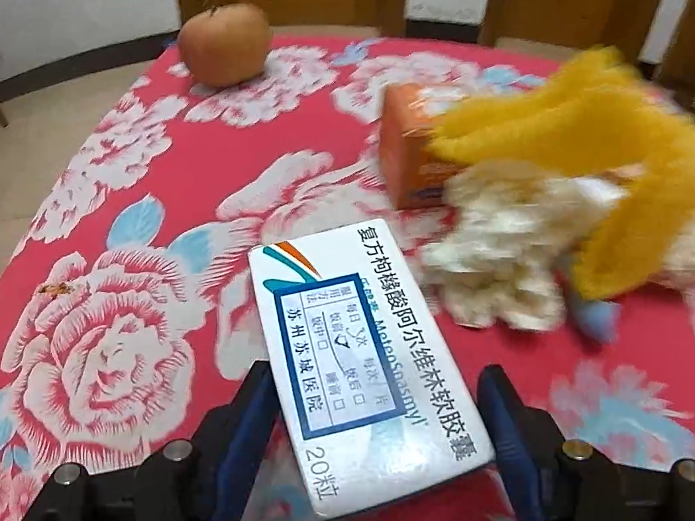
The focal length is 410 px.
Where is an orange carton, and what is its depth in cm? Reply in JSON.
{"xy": [408, 146], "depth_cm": 17.1}
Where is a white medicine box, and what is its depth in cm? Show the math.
Location: (365, 358)
Edge pixels: (276, 390), (441, 336)
Apparent size = sqrt((441 - 276)^2 + (390 - 336)^2) = 174 px
Physical size: about 4.9 cm
Distance = focal length * physical size / apparent size = 410 * 4.9 / 174 = 11.5 cm
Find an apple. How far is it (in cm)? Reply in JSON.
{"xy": [224, 44], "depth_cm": 23.7}
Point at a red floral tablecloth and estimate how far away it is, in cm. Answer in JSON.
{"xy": [123, 226], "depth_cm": 18.3}
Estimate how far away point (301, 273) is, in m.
0.126
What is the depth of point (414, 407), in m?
0.103
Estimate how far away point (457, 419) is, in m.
0.101
